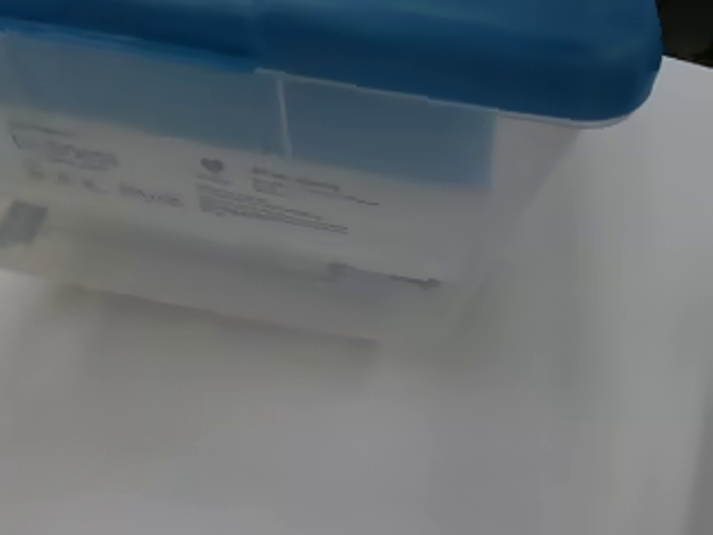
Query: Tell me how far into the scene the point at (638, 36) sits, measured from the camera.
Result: Estimated at 16.7 cm.
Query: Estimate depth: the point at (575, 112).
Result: Maybe 17.7 cm.
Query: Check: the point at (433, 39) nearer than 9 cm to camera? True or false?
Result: False.
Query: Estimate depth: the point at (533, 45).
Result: Estimated at 16.6 cm.
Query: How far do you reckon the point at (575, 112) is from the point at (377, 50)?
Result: Straight line: 5.4 cm.
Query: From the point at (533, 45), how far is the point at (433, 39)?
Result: It's about 2.4 cm.
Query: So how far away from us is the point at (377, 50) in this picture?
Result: 17.2 cm.
